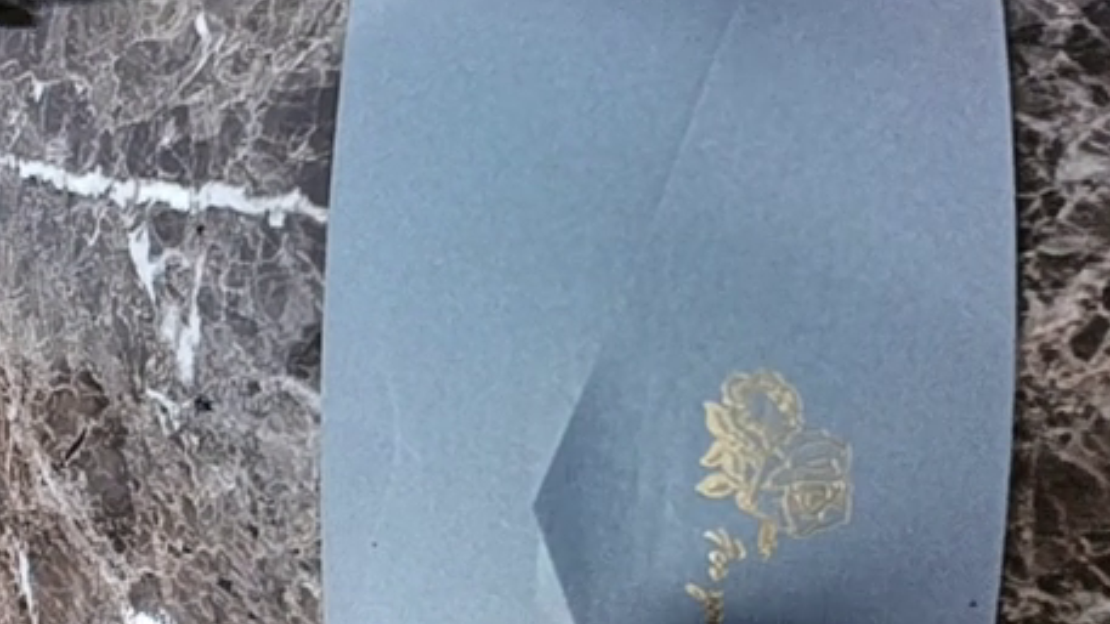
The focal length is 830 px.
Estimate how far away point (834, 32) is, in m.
0.106
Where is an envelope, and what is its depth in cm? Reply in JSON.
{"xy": [666, 137], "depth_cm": 11.5}
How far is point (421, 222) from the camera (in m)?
0.132
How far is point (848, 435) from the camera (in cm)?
10.0
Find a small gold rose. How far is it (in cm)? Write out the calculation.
Pixel: (768, 464)
Opposite edges: (709, 402), (829, 526)
Apparent size = √((829 − 709)² + (526 − 402)²) = 173 px
True size ≈ 2.3 cm
Distance = focal length × true size ÷ apparent size = 830 × 2.3 ÷ 173 = 11.0 cm
